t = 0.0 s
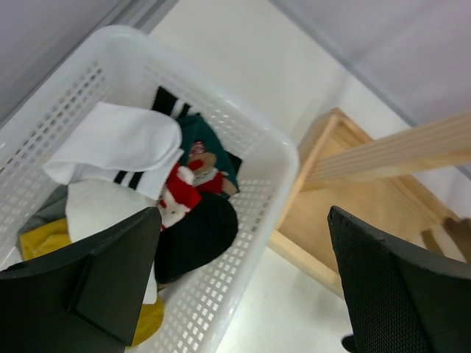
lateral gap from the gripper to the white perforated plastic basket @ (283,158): 5.1 centimeters to the right
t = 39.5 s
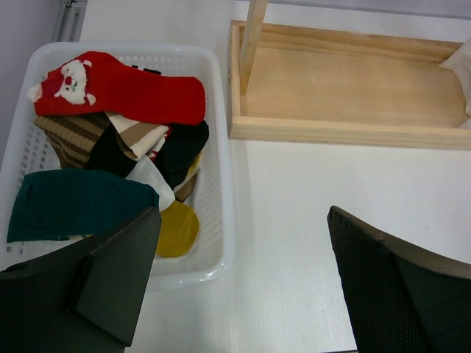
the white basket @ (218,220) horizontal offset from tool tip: 2.8 centimeters to the left
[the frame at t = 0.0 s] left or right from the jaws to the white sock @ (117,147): Left
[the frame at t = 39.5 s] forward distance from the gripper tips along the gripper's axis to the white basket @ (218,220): 10.8 centimeters
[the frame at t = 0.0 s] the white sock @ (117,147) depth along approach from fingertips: 14.8 centimeters
